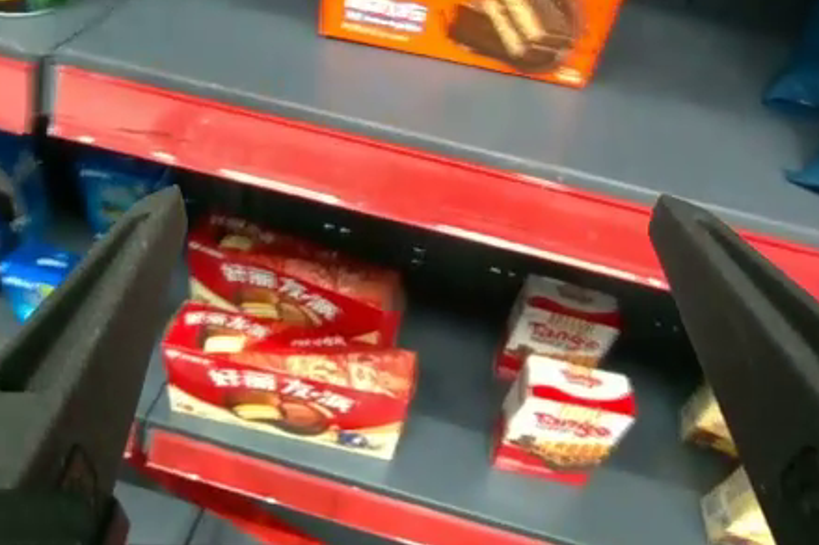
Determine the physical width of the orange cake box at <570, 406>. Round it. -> about 5 inches
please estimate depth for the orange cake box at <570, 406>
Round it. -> about 22 inches
